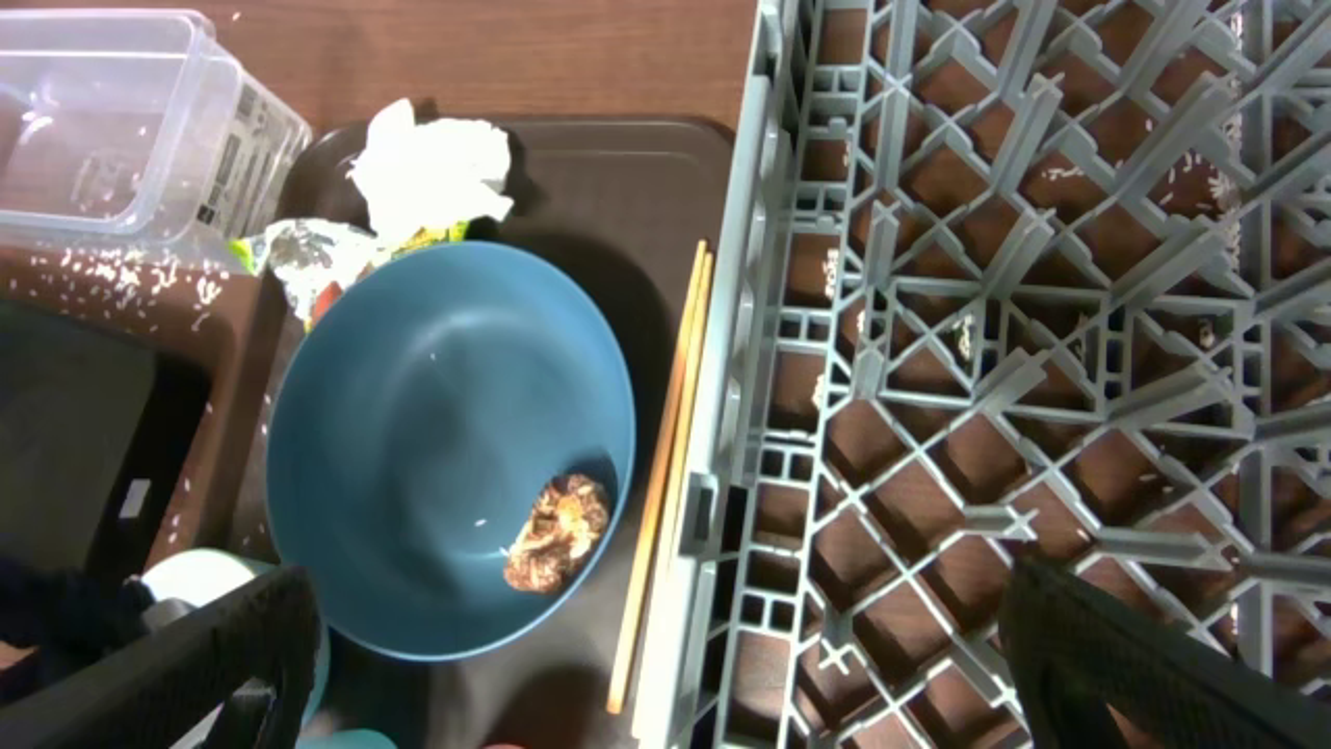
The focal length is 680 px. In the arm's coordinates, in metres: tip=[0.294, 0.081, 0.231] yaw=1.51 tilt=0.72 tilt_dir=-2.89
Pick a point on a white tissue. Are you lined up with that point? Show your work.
White tissue: pixel (427, 173)
Going straight down, the gripper lands at: (790, 568)
Error right in the picture ≈ -0.198 m
Error up in the picture ≈ 0.218 m
Picture right, in the arm's axes = (cos(yaw), sin(yaw)) = (cos(1.51), sin(1.51)) = (0.061, 0.998)
Picture up, in the arm's axes = (-sin(yaw), cos(yaw)) = (-0.998, 0.061)
Move = error right × picture right + error up × picture up = -0.198 × (0.061, 0.998) + 0.218 × (-0.998, 0.061) = (-0.230, -0.184) m
New position = tip + move = (0.294, 0.081) + (-0.230, -0.184) = (0.064, -0.103) m
Length of the move = √((-0.230)² + (-0.184)²) = 0.295 m
Lined up (within 0.02 m)? 0.295 ≥ 0.02, so no
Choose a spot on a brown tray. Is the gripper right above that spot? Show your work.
Brown tray: pixel (616, 179)
Going straight down, the gripper lands at: (790, 568)
Error right in the picture ≈ -0.089 m
Error up in the picture ≈ 0.211 m
Picture right, in the arm's axes = (cos(yaw), sin(yaw)) = (cos(1.51), sin(1.51)) = (0.061, 0.998)
Picture up, in the arm's axes = (-sin(yaw), cos(yaw)) = (-0.998, 0.061)
Move = error right × picture right + error up × picture up = -0.089 × (0.061, 0.998) + 0.211 × (-0.998, 0.061) = (-0.216, -0.076) m
New position = tip + move = (0.294, 0.081) + (-0.216, -0.076) = (0.078, 0.005) m
Length of the move = √((-0.216)² + (-0.076)²) = 0.229 m
Lined up (within 0.02 m)? 0.229 ≥ 0.02, so no
